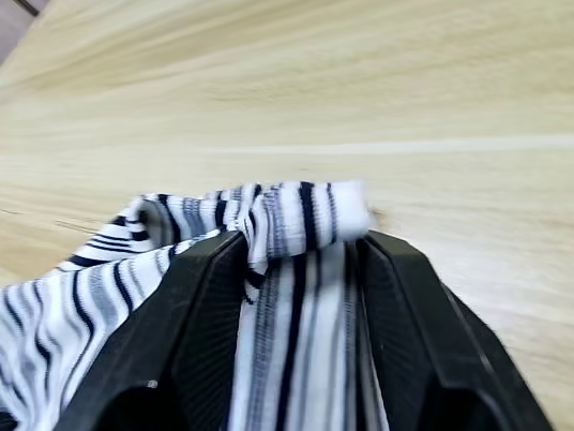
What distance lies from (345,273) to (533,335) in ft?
0.154

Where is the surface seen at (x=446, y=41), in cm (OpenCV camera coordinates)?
(6.0, -6.6, 12.0)

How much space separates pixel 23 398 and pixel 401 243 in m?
0.164

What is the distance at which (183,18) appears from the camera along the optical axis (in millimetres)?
255

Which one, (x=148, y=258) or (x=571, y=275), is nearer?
(x=571, y=275)

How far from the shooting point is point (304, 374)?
8.7 centimetres

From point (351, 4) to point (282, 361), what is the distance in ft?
0.537

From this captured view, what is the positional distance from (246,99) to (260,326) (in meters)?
0.118

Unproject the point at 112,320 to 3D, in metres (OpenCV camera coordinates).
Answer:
(-0.067, 0.040, 0.130)

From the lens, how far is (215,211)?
12.5 cm

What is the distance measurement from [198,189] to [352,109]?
77 millimetres

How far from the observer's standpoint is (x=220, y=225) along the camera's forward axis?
0.124 meters

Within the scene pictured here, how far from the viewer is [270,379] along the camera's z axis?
9.0cm

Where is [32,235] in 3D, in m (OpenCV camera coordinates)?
(-0.164, 0.013, 0.221)

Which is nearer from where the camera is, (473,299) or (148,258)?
(473,299)

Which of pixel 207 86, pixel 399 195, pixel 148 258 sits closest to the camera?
pixel 399 195

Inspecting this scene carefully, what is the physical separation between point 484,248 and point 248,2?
21.2 centimetres

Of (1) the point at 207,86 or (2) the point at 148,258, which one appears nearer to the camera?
(2) the point at 148,258

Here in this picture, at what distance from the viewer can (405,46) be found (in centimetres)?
13.0

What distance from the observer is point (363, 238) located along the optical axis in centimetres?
9.0

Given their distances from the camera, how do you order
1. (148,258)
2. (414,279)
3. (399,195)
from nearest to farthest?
1. (414,279)
2. (399,195)
3. (148,258)

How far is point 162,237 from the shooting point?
0.139m

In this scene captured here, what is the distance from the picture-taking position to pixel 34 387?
0.137 metres
